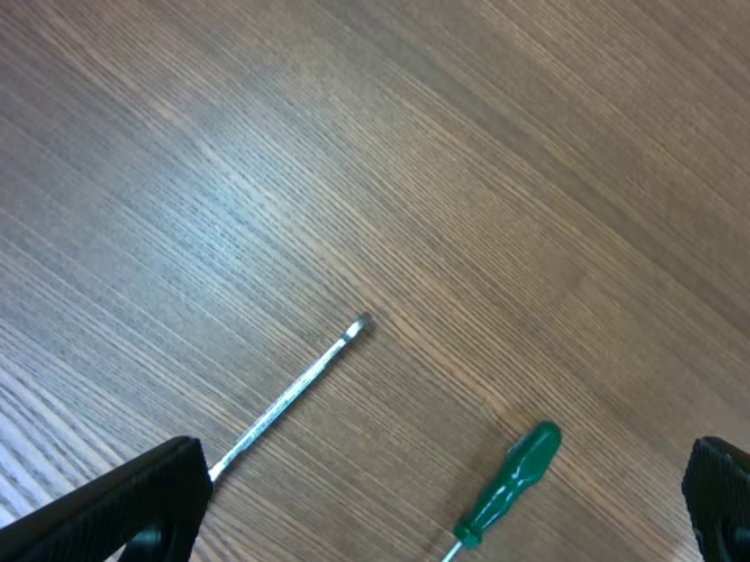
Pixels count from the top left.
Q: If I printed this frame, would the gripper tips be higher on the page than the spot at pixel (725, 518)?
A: Yes.
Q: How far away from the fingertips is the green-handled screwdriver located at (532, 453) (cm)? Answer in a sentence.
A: The distance separating the green-handled screwdriver located at (532, 453) from the fingertips is 17.5 cm.
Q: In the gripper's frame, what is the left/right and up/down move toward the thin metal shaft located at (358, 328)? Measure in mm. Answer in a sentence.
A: The sideways and vertical offset from the gripper's axis to the thin metal shaft located at (358, 328) is 47 mm to the left and 63 mm down.
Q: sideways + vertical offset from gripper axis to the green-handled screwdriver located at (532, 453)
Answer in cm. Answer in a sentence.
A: To center the green-handled screwdriver located at (532, 453) on the tool axis, the gripper moves 4.1 cm to the right and 11.9 cm down.
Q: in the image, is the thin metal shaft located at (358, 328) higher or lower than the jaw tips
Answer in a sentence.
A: The thin metal shaft located at (358, 328) is higher in the image.
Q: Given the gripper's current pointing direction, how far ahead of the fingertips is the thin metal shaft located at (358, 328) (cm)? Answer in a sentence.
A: The approach depth from the fingertips to the thin metal shaft located at (358, 328) is about 15.1 cm.
